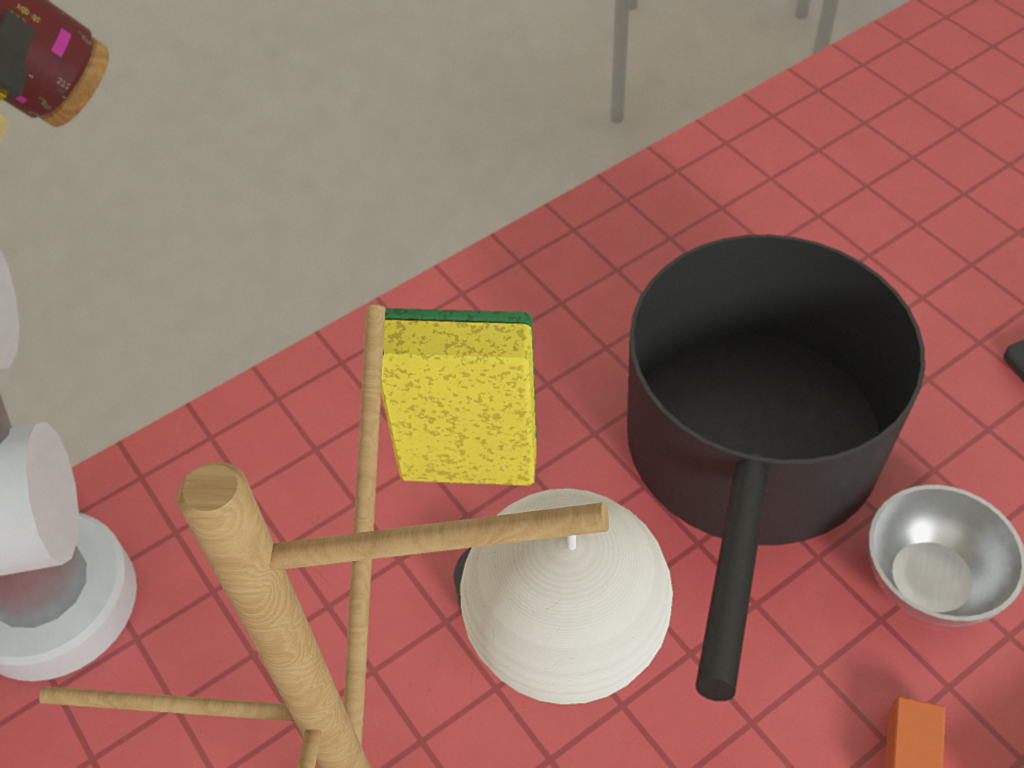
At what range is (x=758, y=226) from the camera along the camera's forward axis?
1.011 meters

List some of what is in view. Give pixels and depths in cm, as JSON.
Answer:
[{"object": "sponge", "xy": [460, 395], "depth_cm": 51.3}, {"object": "bowl", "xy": [946, 555], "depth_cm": 81.3}]

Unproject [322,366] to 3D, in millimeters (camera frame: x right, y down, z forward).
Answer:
(-154, -14, 938)

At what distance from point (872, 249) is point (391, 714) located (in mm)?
561

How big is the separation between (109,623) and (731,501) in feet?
1.399

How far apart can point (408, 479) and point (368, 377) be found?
114 mm

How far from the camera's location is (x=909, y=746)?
2.337 feet

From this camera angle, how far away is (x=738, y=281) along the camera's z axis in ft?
2.906

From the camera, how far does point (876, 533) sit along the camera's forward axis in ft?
2.614

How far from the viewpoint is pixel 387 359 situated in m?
0.495

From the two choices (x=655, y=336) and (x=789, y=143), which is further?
(x=789, y=143)

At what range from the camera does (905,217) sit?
1011 millimetres

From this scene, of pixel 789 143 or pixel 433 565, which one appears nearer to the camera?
pixel 433 565

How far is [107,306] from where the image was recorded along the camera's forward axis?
214.4 centimetres

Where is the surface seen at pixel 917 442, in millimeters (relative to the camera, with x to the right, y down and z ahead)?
(308, 44, 874)

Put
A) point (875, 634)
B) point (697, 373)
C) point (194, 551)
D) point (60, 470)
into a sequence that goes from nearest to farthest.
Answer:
point (60, 470) → point (875, 634) → point (194, 551) → point (697, 373)

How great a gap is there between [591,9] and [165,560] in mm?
2072

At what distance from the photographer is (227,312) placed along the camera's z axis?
2124 mm
